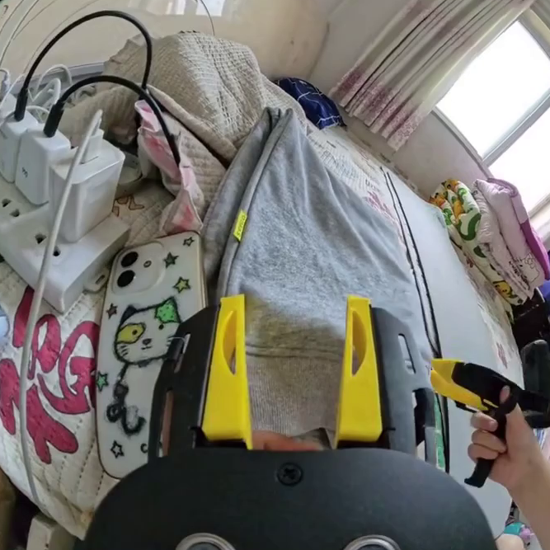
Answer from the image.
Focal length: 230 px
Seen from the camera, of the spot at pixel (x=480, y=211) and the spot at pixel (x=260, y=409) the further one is the spot at pixel (x=480, y=211).
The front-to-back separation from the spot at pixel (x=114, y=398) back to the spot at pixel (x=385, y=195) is 87.4 cm.
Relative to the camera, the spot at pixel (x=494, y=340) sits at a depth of 84.6 cm.
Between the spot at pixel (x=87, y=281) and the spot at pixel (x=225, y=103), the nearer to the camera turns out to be the spot at pixel (x=87, y=281).
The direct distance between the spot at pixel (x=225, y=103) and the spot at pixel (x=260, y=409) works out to 51.8 cm.
